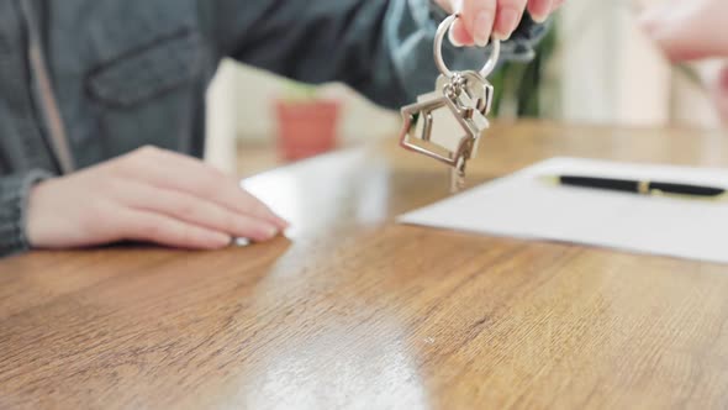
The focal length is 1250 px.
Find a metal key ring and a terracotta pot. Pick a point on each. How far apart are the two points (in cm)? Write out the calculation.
Metal key ring: at (439, 52), depth ≈ 63.8 cm
Terracotta pot: at (306, 127), depth ≈ 309.3 cm
Difference in the image plane ≈ 21.4 cm
Depth difference = 309.3 - 63.8 = 245.5 cm
Distance = √(difference in the image plane² + depth difference²) = √(21.4² + 245.5²) = 246.4 cm
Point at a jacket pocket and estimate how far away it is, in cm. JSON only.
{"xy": [147, 71], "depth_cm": 103.0}
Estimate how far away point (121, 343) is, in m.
0.588
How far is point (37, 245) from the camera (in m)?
0.752
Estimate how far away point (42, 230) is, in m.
0.750
